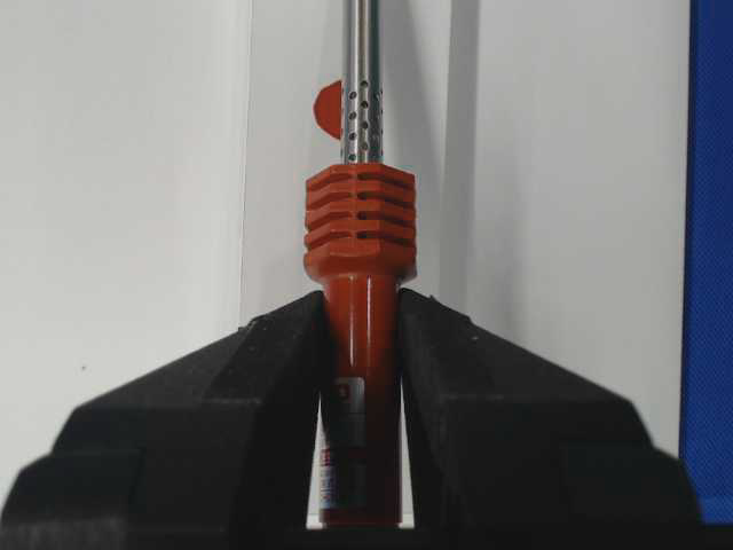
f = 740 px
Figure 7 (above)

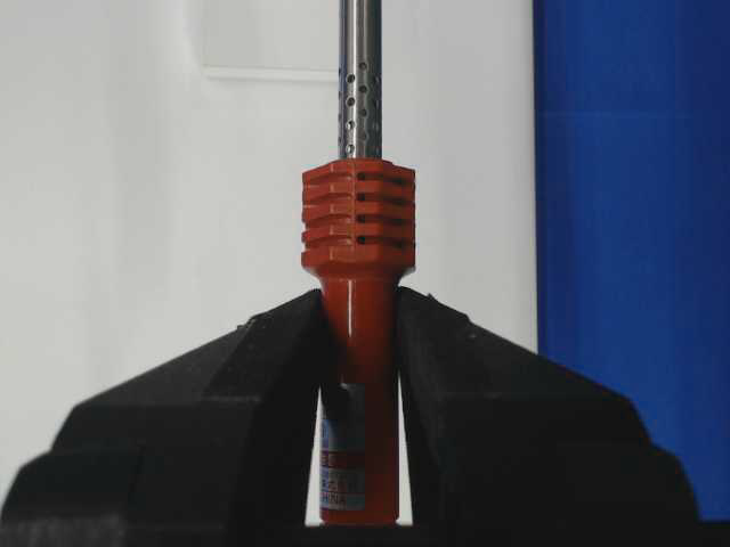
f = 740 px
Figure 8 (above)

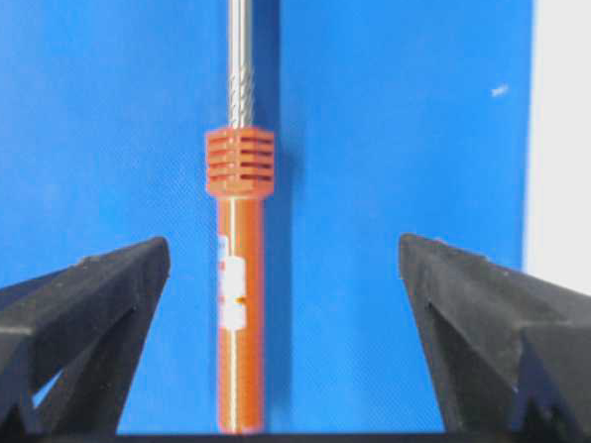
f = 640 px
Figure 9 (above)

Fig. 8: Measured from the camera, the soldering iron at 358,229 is 5.8 inches away.
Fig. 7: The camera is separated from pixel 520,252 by 8.7 inches.
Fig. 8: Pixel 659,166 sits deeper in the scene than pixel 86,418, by 9.8 inches.
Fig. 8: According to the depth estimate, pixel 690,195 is 13.0 inches from the camera.
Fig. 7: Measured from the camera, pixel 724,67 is 9.2 inches away.
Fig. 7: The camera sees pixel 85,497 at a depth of 2.7 inches.
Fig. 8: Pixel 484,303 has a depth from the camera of 12.2 inches.
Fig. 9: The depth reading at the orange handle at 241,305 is 8.3 inches.
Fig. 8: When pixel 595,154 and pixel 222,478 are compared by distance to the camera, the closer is pixel 222,478.
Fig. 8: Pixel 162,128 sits 11.3 inches from the camera.
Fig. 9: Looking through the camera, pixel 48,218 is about 9.3 inches away.
